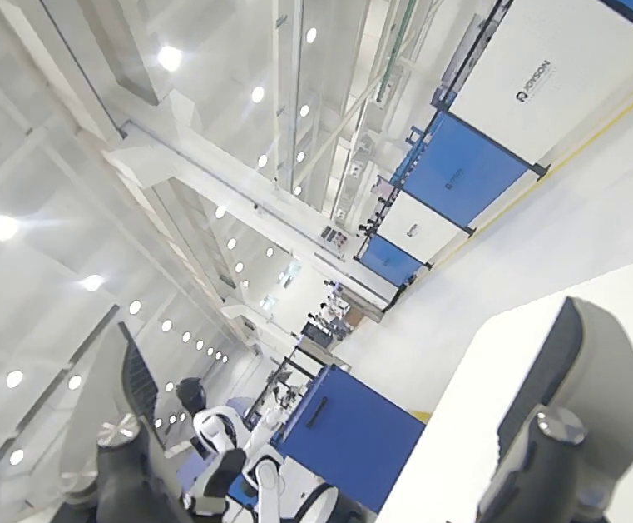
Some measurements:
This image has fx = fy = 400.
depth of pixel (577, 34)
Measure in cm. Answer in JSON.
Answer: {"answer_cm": 275.6}
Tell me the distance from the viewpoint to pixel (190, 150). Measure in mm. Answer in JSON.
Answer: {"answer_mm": 4376}
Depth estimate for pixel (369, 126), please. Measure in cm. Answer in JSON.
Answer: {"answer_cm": 577.7}
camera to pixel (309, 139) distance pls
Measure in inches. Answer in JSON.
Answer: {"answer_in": 251.0}
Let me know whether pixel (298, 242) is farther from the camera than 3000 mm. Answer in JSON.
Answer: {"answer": true}
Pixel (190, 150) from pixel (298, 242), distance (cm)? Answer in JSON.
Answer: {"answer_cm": 154.6}
